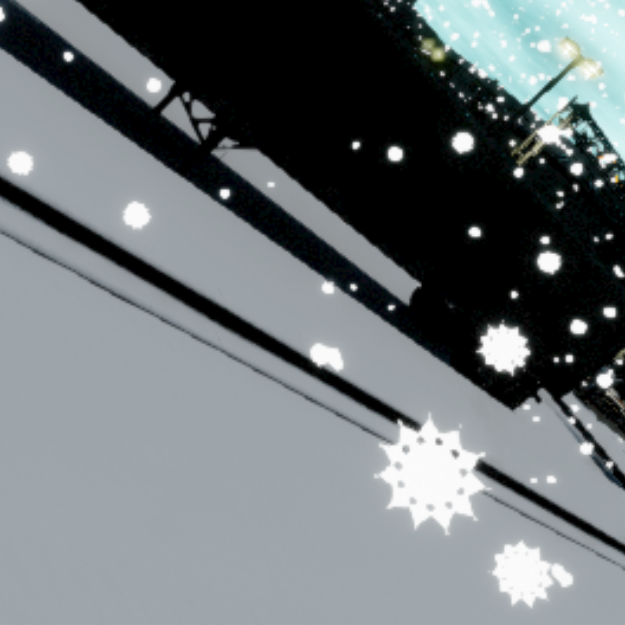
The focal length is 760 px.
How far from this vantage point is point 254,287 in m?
9.16

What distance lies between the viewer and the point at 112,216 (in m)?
7.18

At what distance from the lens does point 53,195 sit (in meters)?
6.34

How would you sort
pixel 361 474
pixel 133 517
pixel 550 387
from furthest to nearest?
pixel 550 387 > pixel 361 474 > pixel 133 517

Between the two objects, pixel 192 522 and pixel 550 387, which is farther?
pixel 550 387

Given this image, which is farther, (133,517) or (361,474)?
(361,474)

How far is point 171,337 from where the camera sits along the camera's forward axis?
23.2ft

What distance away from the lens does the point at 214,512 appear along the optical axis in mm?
5732

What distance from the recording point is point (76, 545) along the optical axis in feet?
14.3

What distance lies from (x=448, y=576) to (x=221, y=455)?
11.1ft

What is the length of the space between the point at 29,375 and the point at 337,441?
4.35 metres

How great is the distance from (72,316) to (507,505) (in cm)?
853

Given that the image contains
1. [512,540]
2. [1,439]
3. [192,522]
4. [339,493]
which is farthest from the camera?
[512,540]

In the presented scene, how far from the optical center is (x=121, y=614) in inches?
170

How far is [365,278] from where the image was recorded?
17889 mm

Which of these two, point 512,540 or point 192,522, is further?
point 512,540

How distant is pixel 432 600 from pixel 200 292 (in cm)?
362

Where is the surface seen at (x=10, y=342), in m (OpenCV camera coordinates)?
(-2.04, 0.18, 5.02)

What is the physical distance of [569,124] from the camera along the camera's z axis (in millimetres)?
35040

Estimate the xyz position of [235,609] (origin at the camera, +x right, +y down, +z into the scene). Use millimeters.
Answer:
(-520, 1839, 5167)

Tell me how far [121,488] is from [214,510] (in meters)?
0.95

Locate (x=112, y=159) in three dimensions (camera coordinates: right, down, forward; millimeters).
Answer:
(-2287, -1756, 8280)

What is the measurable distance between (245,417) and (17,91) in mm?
4067
